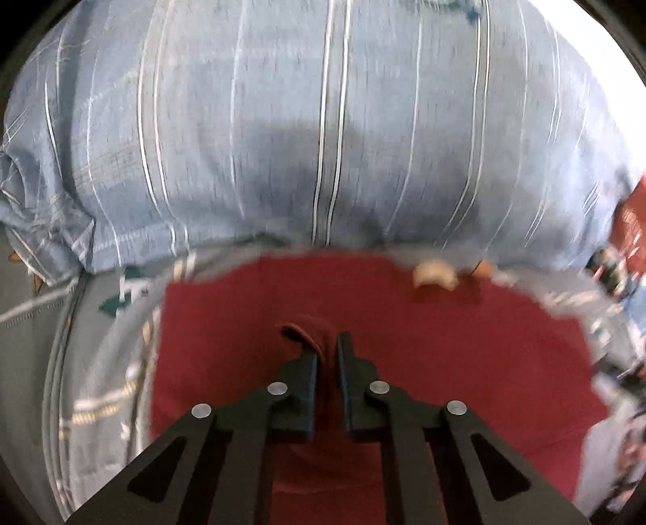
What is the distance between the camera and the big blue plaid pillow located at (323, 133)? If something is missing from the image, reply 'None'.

14.9 centimetres

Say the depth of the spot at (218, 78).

11.8 centimetres

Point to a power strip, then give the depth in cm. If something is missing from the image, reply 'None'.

None

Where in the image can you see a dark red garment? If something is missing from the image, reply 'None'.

(444, 347)

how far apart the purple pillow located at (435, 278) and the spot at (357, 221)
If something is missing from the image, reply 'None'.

None

